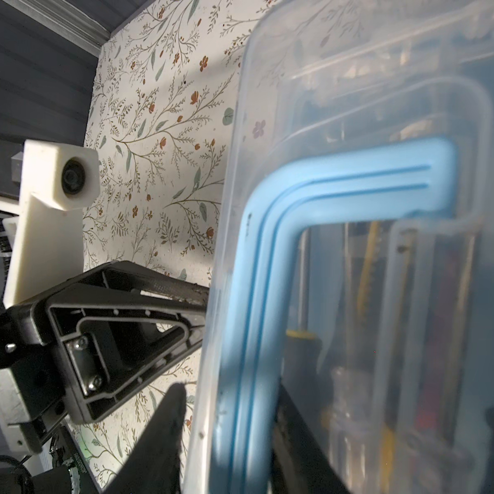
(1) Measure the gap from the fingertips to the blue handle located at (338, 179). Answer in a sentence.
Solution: Right now, the blue handle located at (338, 179) is 0.075 m from the gripper tips.
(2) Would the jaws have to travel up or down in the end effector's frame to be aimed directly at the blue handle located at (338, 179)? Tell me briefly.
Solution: The gripper should go up.
